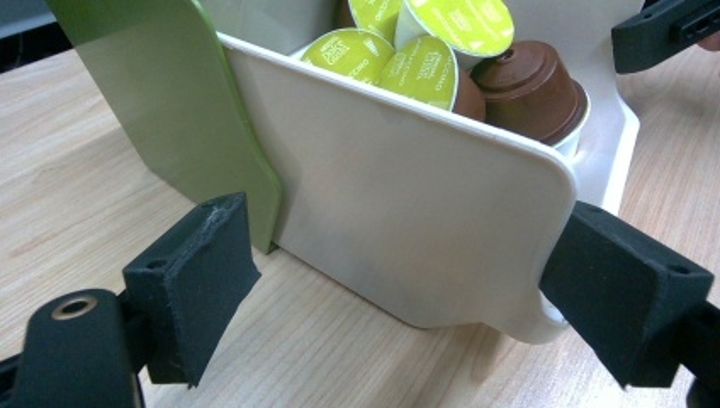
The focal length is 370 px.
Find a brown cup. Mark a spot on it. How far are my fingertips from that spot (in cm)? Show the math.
Where the fingertips would meet: at (391, 228), depth ~ 11.4 cm
Brown cup: at (535, 99), depth ~ 15.3 cm
Forward = object depth - fingertip depth = 15.3 - 11.4 = 3.9 cm
Right of the fingertips ~ 6.4 cm
Down from the fingertips ~ -5.1 cm
Distance = sqrt(forward**2 + right**2 + down**2) = sqrt(3.9**2 + 6.4**2 + (-5.1)**2) = 9.1 cm
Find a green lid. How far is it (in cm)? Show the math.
Pixel: (350, 51)
Opposite edges: (318, 40), (384, 62)
Apparent span = sqrt((384 - 318)**2 + (62 - 40)**2) = 70 px
Physical span ~ 3.0 cm
Depth = focal length * physical span / apparent span = 370 * 3.0 / 70 = 15.9 cm
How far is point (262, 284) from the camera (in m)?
0.18
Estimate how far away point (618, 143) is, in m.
0.17
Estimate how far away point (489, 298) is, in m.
0.10
